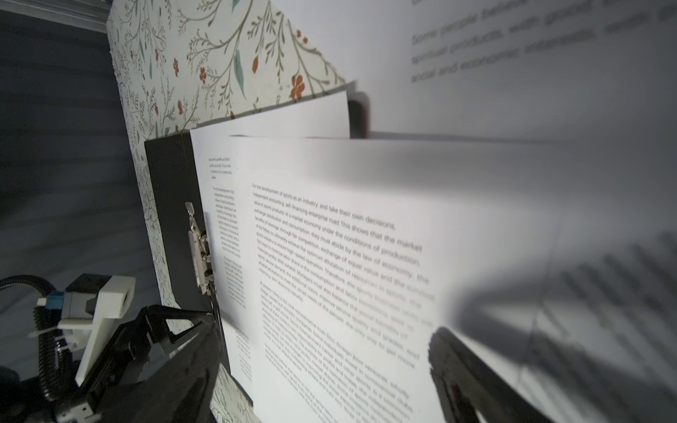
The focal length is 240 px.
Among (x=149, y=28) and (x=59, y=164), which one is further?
(x=59, y=164)

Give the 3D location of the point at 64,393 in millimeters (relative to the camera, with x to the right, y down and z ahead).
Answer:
(-250, 168, 226)

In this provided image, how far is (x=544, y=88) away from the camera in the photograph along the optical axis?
70 mm

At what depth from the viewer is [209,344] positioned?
8.4 centimetres

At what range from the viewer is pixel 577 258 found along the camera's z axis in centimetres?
7.1

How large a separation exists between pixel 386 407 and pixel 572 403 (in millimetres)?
88

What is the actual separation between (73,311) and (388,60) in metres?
0.32

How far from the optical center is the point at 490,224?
8.5 centimetres

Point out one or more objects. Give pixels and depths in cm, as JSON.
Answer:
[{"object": "top sheet", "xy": [366, 256], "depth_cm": 12.7}]

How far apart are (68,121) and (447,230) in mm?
762

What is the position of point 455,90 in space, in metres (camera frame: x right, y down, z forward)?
(0.046, -0.039, 0.085)

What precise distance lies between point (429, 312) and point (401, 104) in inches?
3.40

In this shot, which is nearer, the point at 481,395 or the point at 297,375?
the point at 481,395

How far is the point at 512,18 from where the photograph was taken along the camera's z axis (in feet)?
0.23

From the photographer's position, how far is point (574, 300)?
0.241ft

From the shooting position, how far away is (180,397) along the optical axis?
2.71 inches

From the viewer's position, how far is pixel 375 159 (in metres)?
0.11

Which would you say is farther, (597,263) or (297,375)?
(297,375)
